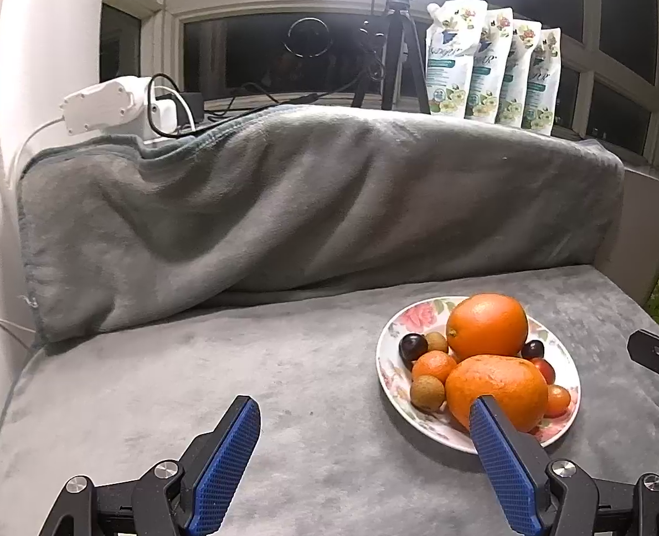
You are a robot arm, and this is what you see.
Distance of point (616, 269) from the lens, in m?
Roughly 0.497 m.
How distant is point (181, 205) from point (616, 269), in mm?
Roughly 729 mm.
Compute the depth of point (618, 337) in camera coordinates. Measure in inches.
Roughly 11.8 in.
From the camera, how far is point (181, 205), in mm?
Roughly 298 mm.
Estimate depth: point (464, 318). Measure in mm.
Roughly 261 mm.
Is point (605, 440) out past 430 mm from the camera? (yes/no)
No.
